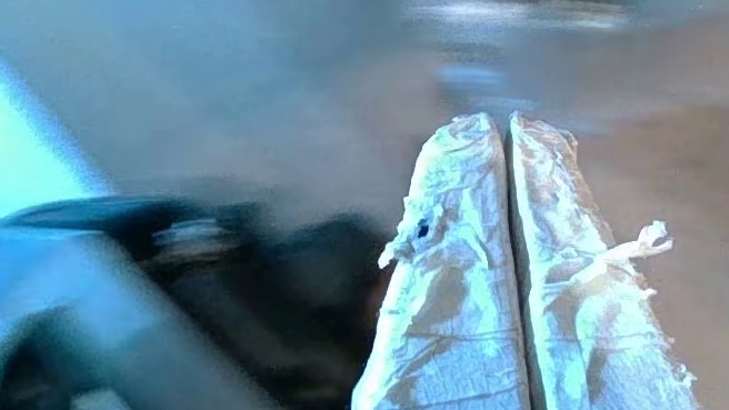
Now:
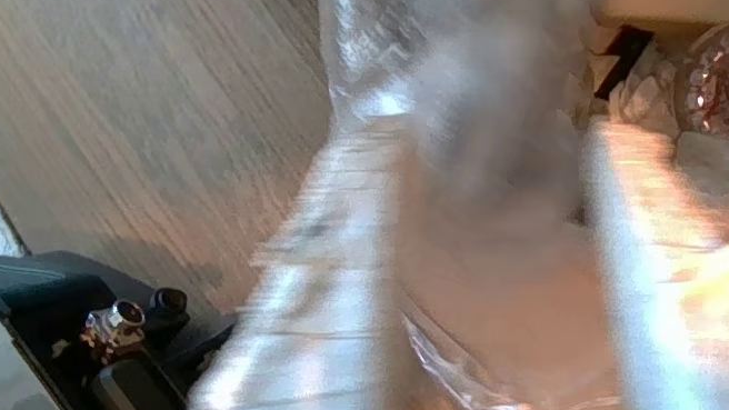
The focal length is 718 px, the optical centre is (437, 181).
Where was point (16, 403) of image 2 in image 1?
[140, 315]
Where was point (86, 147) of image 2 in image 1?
[158, 95]
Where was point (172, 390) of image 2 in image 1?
[270, 285]
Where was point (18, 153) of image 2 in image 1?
[102, 114]
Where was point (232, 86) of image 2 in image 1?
[275, 9]
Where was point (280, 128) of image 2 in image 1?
[326, 39]
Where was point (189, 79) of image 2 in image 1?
[235, 11]
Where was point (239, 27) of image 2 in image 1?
out of view
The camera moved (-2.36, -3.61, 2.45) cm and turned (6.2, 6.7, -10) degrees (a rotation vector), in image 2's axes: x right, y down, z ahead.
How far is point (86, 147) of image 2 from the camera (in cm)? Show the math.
Match in image 1: (158, 95)
Lens distortion: small
Without the rotation = (158, 95) rotated by (-6.2, -6.7, 10) degrees = (74, 114)
Shift in y = 114 - 147 = -33 px
Pixels from centre = 114 - 181 = -67 px
Depth = (focal length · move down - pixels from centre · move ahead) / shift = (718 · (-3.61) - (-67) · 2.45) / (-33) = (-2591.98 - (-164.15)) / (-33) = -2427.83 / (-33) = 73.6 cm
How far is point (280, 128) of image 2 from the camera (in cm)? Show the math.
Match in image 1: (326, 39)
Lens distortion: small
Without the rotation = (326, 39) rotated by (-6.2, -6.7, 10) degrees = (261, 91)
Shift in y = 91 - 128 = -37 px
Pixels from centre = 91 - 181 = -90 px
Depth = (focal length · move down - pixels from centre · move ahead) / shift = (718 · (-3.61) - (-90) · 2.45) / (-37) = (-2591.98 - (-220.5)) / (-37) = -2371.48 / (-37) = 64.1 cm
